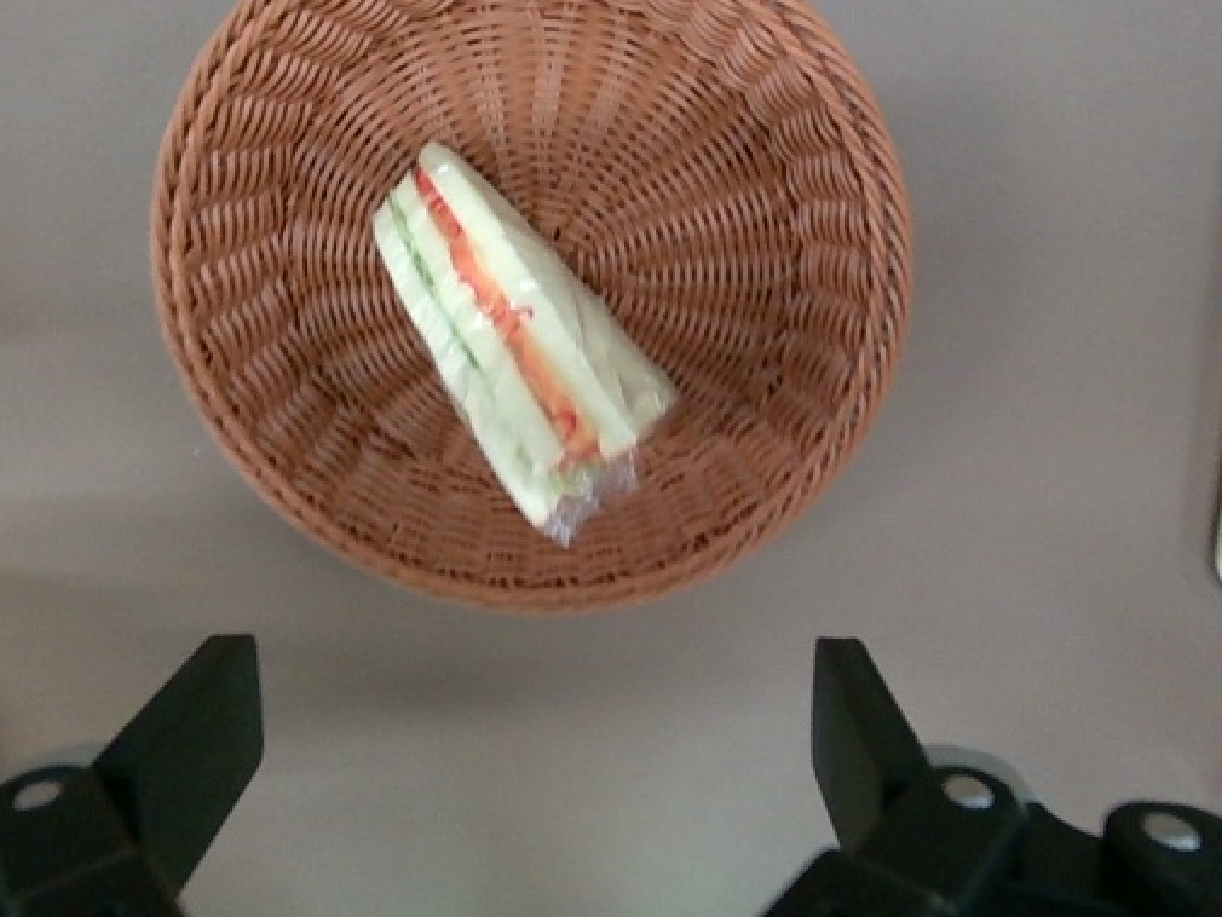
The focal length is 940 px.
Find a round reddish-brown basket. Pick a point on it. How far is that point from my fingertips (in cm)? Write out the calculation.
Where the fingertips would meet: at (544, 649), depth ≈ 16.3 cm
Round reddish-brown basket: at (802, 240), depth ≈ 39.3 cm
Ahead = object depth - fingertip depth = 39.3 - 16.3 = 23.0 cm
Right of the fingertips ≈ 9.1 cm
Down from the fingertips ≈ -9.8 cm
Straight-line distance = √(ahead² + right² + down²) = √(23.0² + 9.1² + (-9.8)²) = 26.6 cm
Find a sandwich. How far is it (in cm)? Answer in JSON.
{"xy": [523, 344], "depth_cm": 32.5}
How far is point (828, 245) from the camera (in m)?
0.380
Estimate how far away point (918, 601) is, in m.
0.478
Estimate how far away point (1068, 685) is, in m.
0.498
